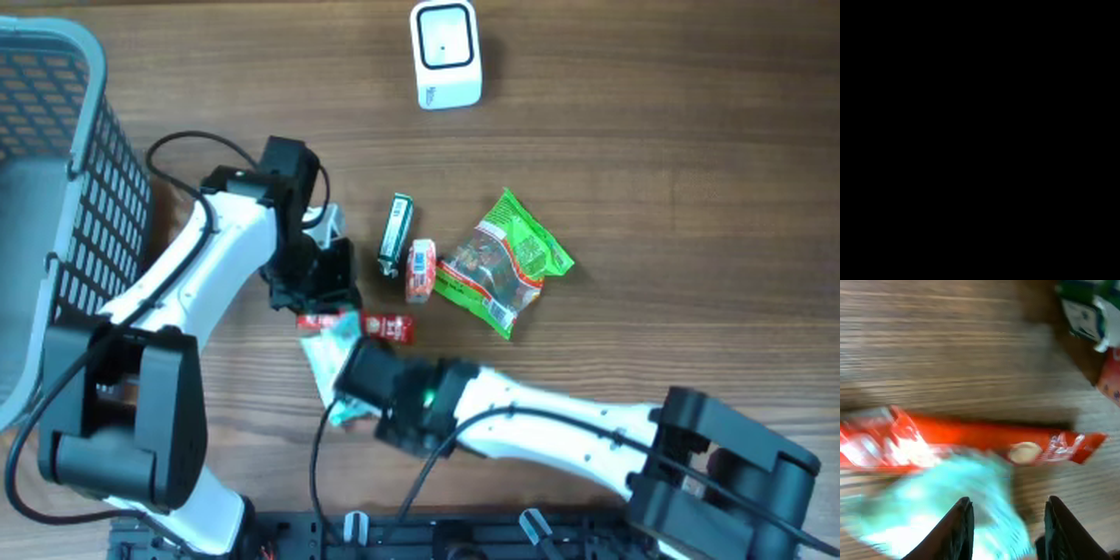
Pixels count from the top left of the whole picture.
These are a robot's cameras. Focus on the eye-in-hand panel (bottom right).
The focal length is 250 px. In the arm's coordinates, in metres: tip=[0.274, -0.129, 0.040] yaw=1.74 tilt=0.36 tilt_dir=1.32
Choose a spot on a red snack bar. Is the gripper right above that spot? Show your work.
Red snack bar: pixel (956, 443)
Where the gripper would land: (979, 436)
Gap right in the image ≈ -0.013 m
Gap up in the image ≈ -0.002 m
Image right, in the arm's axes = (cos(yaw), sin(yaw)) = (cos(1.74), sin(1.74)) = (-0.168, 0.986)
Image up, in the arm's axes = (-sin(yaw), cos(yaw)) = (-0.986, -0.168)
Move = gap right × image right + gap up × image up = -0.013 × (-0.168, 0.986) + (-0.002) × (-0.986, -0.168) = (0.004, -0.012) m
Goal = tip + move = (0.274, -0.129) + (0.004, -0.012) = (0.278, -0.141) m
Distance to move = √(0.004² + (-0.012)²) = 0.013 m
Lined up (within 0.02 m)? 0.013 < 0.02, so yes
